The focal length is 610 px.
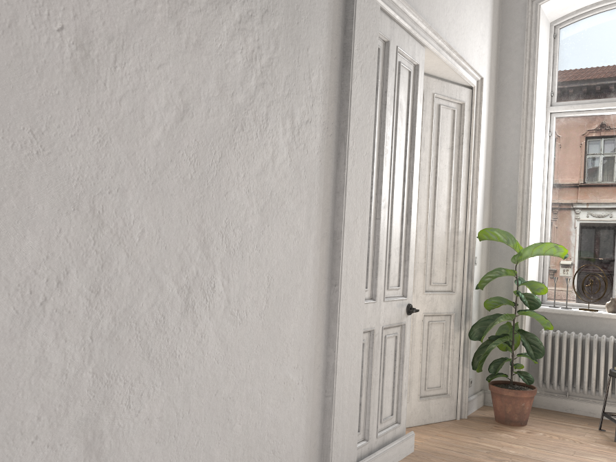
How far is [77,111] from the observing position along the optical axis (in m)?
1.86

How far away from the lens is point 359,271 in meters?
3.48

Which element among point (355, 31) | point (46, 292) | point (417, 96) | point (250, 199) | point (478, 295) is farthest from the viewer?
point (478, 295)

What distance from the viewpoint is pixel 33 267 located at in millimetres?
1748

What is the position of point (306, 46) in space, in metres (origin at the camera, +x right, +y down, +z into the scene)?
(0.00, -0.89, 2.94)

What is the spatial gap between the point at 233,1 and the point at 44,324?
4.77ft

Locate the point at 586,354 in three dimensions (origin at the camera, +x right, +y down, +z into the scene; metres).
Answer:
(2.46, 1.09, 5.32)

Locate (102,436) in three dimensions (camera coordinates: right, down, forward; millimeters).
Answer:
(-663, 664, 1970)

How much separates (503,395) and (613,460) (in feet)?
3.17

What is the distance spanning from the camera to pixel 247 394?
2618 millimetres

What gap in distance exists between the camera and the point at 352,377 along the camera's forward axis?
3441mm

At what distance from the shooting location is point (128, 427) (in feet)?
6.76

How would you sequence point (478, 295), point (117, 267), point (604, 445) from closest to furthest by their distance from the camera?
point (117, 267) < point (604, 445) < point (478, 295)

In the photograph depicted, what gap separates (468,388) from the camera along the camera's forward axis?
5.15 m

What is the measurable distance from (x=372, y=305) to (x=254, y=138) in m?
1.50

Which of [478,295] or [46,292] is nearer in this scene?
[46,292]

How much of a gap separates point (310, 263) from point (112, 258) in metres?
1.22

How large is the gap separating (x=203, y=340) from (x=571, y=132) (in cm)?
482

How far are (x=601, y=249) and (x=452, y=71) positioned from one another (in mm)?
2329

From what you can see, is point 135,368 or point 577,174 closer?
point 135,368

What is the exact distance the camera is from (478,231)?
17.9 ft

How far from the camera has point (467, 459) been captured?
13.4 feet
